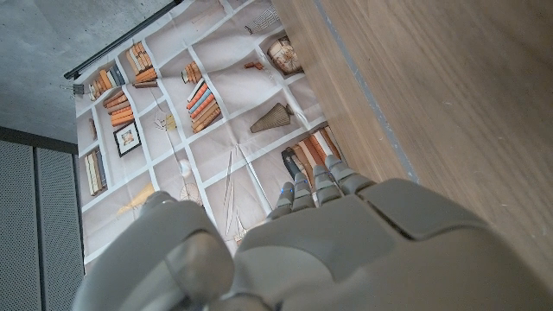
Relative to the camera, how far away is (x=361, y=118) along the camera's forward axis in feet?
1.079

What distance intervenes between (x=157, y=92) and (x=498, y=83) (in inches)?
32.60

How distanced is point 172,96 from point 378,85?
669 mm

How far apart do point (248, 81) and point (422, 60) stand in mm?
526

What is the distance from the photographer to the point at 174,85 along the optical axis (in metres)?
0.689

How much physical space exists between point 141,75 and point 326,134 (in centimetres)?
76.1

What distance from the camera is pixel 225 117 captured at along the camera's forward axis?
0.618 meters

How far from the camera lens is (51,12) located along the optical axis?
0.738m

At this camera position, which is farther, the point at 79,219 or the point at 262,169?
the point at 79,219

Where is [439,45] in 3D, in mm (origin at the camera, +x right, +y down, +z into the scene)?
(129, -82, 148)

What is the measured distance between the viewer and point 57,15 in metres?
0.748

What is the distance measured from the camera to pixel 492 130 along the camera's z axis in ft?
0.444

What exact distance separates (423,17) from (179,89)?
70.4cm

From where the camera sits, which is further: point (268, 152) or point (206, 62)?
point (206, 62)

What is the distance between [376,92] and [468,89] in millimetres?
121

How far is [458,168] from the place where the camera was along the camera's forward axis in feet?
0.576

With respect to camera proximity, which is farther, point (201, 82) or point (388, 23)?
point (201, 82)

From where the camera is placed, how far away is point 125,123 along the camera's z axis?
70.7cm

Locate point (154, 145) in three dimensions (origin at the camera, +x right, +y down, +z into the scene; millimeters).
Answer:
(-400, -46, 651)

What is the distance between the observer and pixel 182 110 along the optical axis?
66.3cm

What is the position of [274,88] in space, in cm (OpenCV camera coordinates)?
(0.6, -20.7, 60.1)

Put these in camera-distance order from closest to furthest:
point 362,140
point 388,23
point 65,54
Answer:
1. point 388,23
2. point 362,140
3. point 65,54

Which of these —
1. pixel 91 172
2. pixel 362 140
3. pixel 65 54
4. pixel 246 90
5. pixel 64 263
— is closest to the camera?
pixel 362 140
